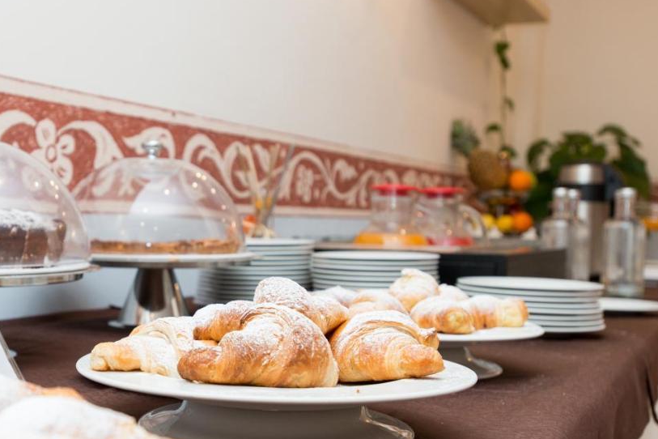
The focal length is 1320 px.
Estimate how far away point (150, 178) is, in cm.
183.1
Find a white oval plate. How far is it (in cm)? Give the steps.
Position in the image: (285, 395)
Endpoints: (77, 370), (471, 385)
Apparent span = √((471 − 77)² + (385 − 370)²) = 394 px
Real span ≈ 29.8 cm
Distance from the camera = focal length × real span ÷ apparent span = 1320 × 29.8 ÷ 394 = 99.8 cm
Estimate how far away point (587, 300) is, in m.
1.78
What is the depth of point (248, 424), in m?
1.05
